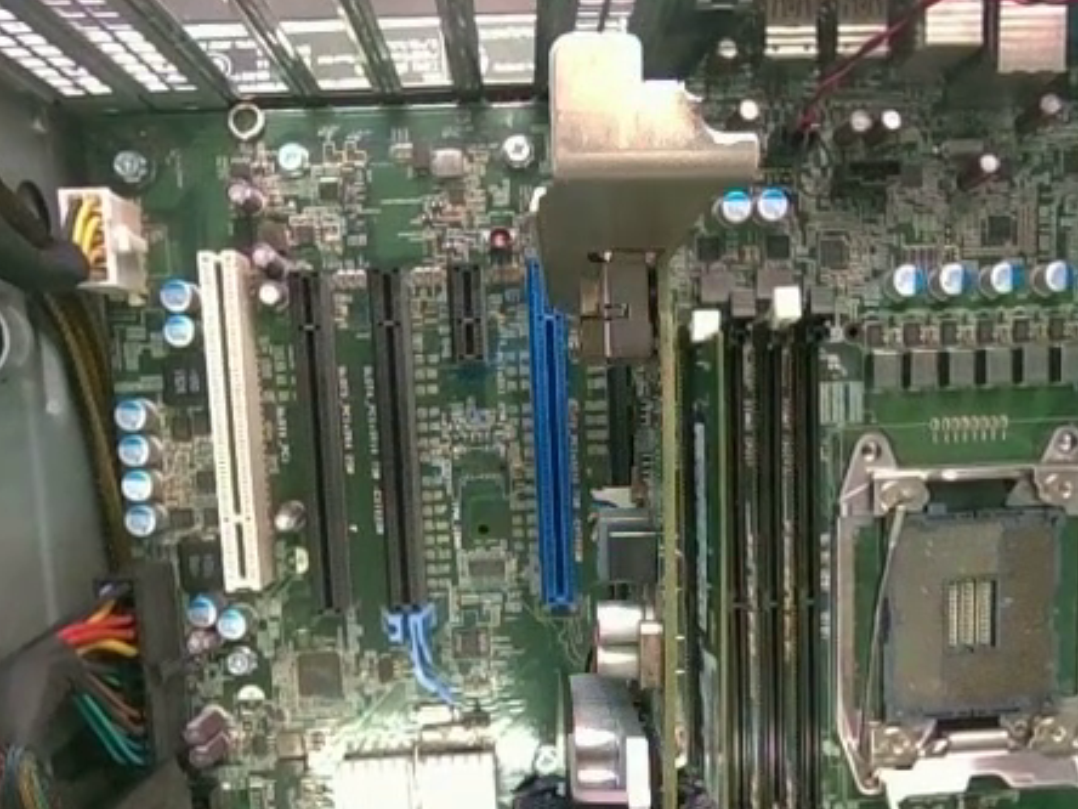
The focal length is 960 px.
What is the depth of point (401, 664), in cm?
26.4
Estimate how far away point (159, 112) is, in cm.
24.4
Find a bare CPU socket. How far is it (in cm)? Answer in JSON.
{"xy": [969, 593], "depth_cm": 26.8}
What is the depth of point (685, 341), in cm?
25.3
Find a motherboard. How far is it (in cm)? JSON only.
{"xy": [450, 521], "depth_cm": 26.0}
